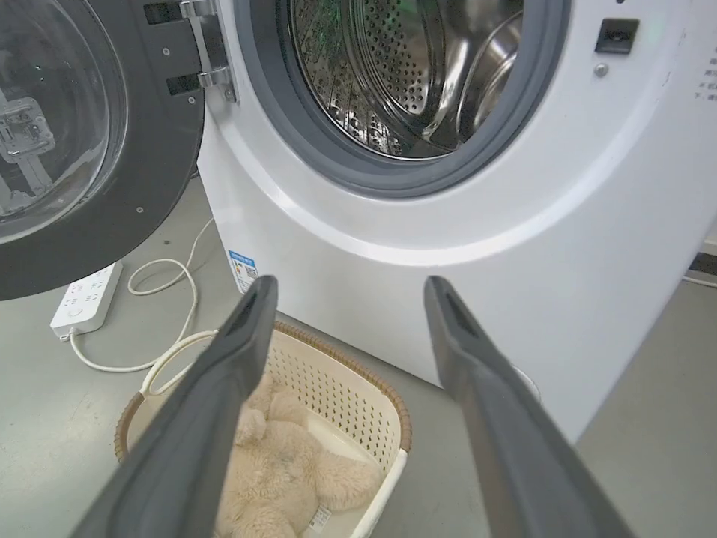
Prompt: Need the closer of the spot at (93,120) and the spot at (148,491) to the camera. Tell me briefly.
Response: The spot at (148,491), by the look of it.

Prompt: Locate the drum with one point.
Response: (403,73)

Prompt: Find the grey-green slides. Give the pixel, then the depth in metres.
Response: I can't find the grey-green slides in this picture.

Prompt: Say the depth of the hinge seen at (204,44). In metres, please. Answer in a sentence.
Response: Its depth is about 0.418 m.

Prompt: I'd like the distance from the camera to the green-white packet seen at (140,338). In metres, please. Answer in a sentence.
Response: No green-white packet in view, so I can't say.

